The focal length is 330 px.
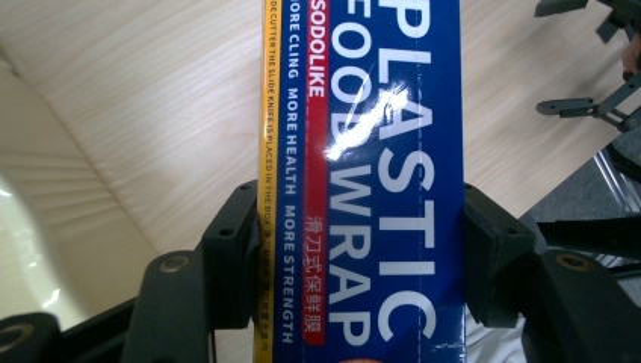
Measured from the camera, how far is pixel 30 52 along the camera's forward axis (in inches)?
9.99

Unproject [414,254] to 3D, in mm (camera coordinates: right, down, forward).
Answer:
(24, 19, 84)

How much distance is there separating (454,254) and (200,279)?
6.2cm

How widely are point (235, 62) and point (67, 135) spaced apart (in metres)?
0.15

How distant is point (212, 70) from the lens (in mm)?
284

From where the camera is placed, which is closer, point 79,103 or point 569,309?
point 569,309

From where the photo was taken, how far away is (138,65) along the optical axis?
0.888 feet

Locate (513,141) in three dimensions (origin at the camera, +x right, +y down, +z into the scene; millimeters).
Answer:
(211, -44, 358)

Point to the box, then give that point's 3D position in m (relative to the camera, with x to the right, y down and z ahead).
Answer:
[363, 182], at (0.011, 0.000, 0.085)

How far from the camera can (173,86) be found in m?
0.28

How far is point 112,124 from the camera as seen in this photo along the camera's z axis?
0.883 ft

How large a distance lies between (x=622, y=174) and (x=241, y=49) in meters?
1.26

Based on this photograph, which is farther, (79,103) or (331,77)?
(79,103)

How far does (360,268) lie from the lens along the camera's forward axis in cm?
8.3

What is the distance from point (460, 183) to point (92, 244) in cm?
22.1

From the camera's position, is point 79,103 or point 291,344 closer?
point 291,344

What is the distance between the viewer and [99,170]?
0.27 metres

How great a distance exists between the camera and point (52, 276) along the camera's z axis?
0.14 m
